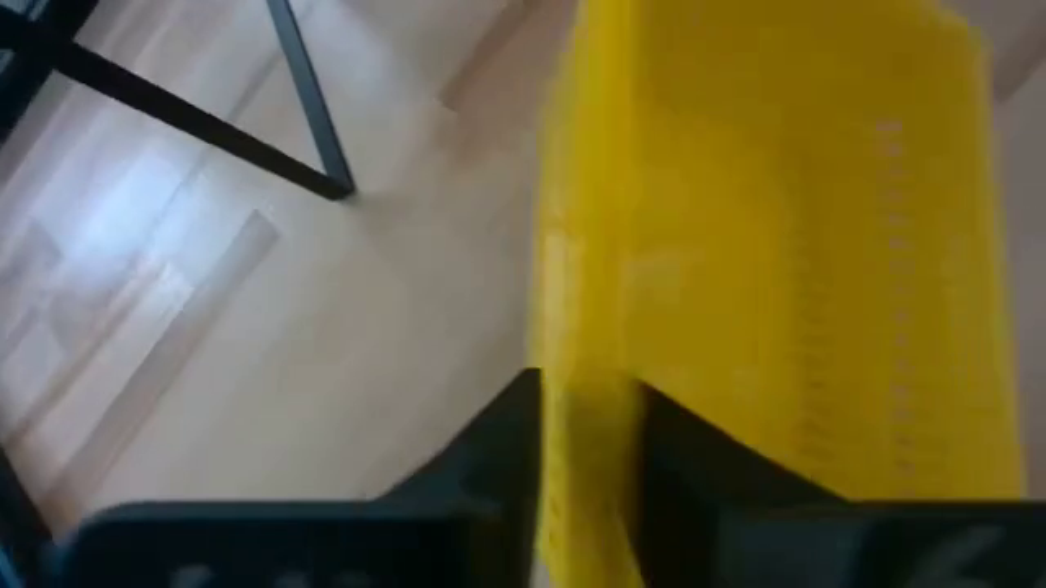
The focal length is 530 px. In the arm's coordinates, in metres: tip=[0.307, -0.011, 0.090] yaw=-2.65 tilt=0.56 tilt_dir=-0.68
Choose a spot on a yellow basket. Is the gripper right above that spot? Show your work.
Yellow basket: at (582, 368)
Going straight down, the gripper lands at: (576, 391)
Offset right in the picture ≈ 0.005 m
Offset up in the picture ≈ 0.004 m
Picture right, in the arm's axes = (cos(yaw), sin(yaw)) = (cos(-2.65), sin(-2.65)) = (-0.882, -0.472)
Picture up, in the arm's axes = (-sin(yaw), cos(yaw)) = (0.472, -0.882)
Move = offset right × picture right + offset up × picture up = 0.005 × (-0.882, -0.472) + 0.004 × (0.472, -0.882) = (-0.003, -0.006) m
Goal = tip + move = (0.307, -0.011) + (-0.003, -0.006) = (0.304, -0.017) m
Length of the move = √((-0.003)² + (-0.006)²) = 0.007 m
Lined up (within 0.02 m)? 0.007 < 0.02, so yes
